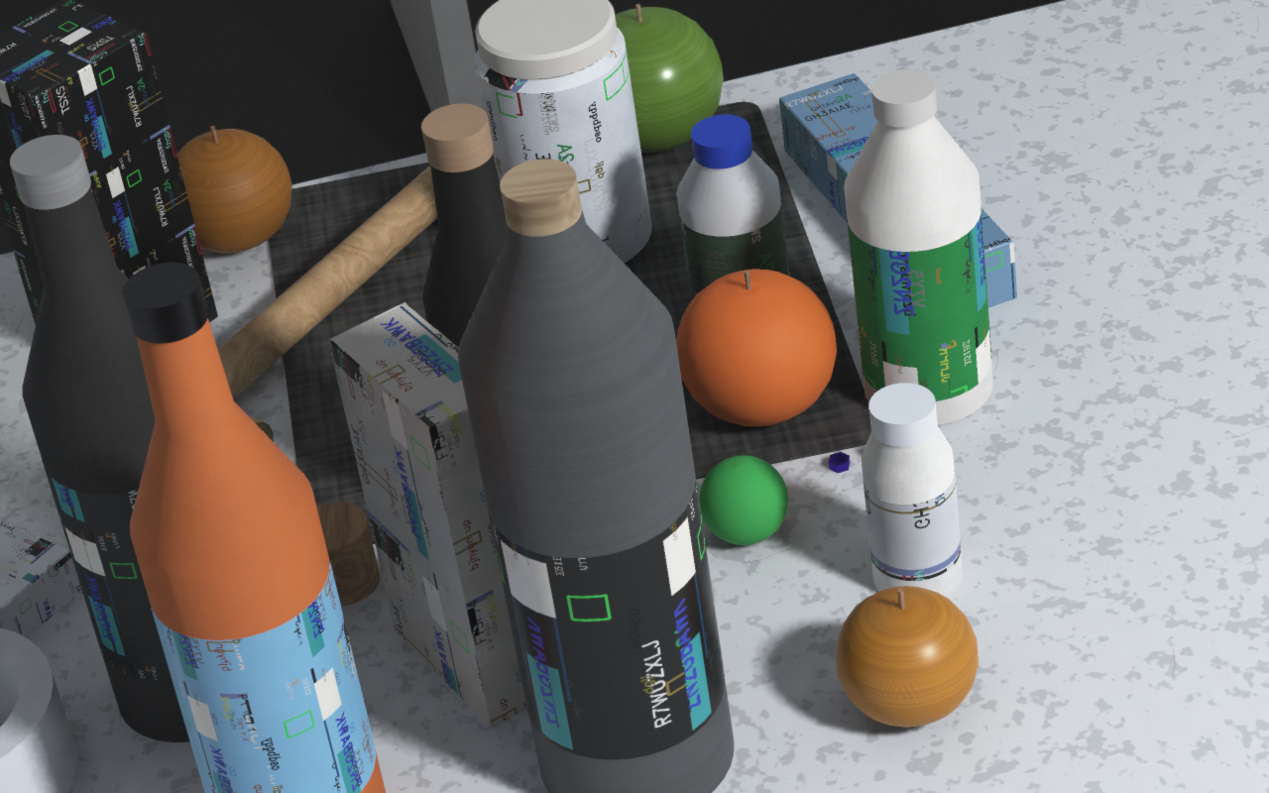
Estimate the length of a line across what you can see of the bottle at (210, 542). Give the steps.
Real span ≈ 7.5 cm
Edges: (137, 561), (318, 516)
Span in the image = √((318 − 137)² + (561 − 516)²) = 187 px
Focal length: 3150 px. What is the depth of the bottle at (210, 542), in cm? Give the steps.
Distance from the camera = focal length × real span / span in the image = 3150 × 7.5 / 187 = 126.3 cm
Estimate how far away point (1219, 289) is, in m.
1.63
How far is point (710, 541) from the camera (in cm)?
151.9
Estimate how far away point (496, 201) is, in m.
1.43
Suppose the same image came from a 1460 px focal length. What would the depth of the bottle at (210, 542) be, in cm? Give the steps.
Distance from the camera = focal length × real span / span in the image = 1460 × 7.5 / 187 = 58.6 cm
